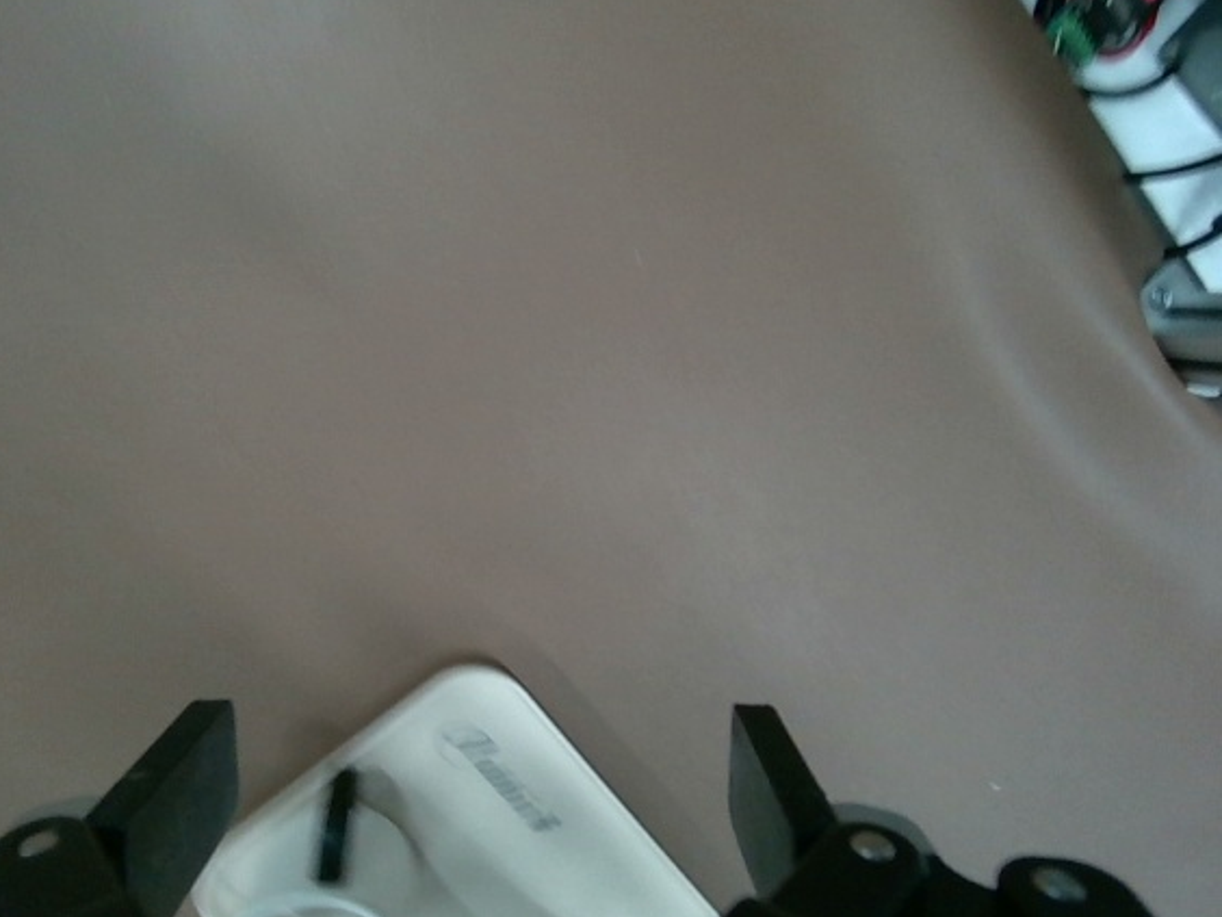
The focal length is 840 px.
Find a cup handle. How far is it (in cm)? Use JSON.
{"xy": [339, 824], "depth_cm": 40.3}
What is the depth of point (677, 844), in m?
0.496
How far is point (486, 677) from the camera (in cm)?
46.1
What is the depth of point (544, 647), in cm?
46.9
